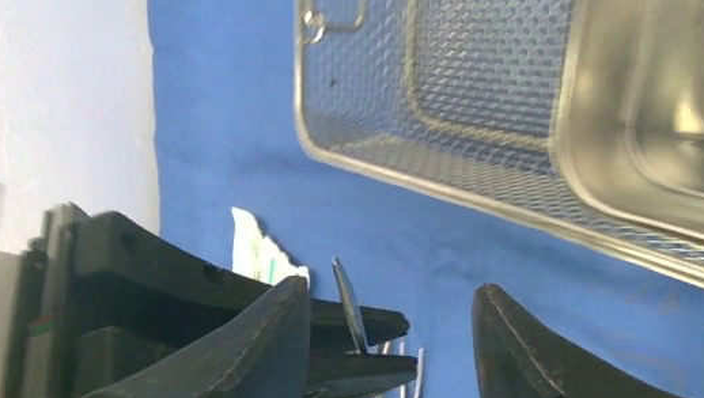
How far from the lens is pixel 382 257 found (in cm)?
41.5

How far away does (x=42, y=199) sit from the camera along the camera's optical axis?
0.828m

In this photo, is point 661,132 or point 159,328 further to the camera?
point 661,132

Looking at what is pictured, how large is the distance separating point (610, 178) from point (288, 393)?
16.8 centimetres

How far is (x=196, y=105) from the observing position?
0.670 metres

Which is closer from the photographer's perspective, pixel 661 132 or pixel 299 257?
pixel 661 132

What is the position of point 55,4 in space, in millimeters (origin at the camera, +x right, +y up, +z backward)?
(-372, 244, -780)

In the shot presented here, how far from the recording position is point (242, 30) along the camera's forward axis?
0.555 metres

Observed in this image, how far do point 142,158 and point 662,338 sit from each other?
2.576 ft

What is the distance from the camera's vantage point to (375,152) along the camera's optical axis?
33.3 cm

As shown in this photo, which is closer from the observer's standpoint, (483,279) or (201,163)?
(483,279)

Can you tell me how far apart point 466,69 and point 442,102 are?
2.7cm

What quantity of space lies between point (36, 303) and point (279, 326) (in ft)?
0.310

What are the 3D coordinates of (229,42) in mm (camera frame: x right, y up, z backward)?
(-116, 149, -580)

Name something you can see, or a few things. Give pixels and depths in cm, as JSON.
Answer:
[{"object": "held forceps", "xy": [348, 306], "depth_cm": 22.3}]

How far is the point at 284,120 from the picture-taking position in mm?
509

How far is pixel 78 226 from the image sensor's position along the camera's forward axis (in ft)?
0.586

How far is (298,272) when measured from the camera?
0.514 meters
